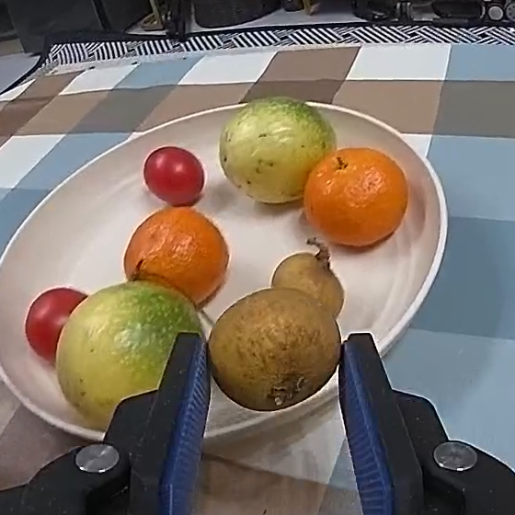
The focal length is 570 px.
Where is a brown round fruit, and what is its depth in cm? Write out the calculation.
Position in the image: (272, 346)
Opposite edges: (215, 379), (333, 317)
Apparent size = √((333 - 215)² + (379 - 317)²) = 133 px
True size ≈ 2.8 cm
Depth = focal length × true size / apparent size = 570 × 2.8 / 133 = 12.0 cm
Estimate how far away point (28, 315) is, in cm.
20.5
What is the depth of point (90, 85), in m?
0.462
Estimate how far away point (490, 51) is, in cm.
34.8
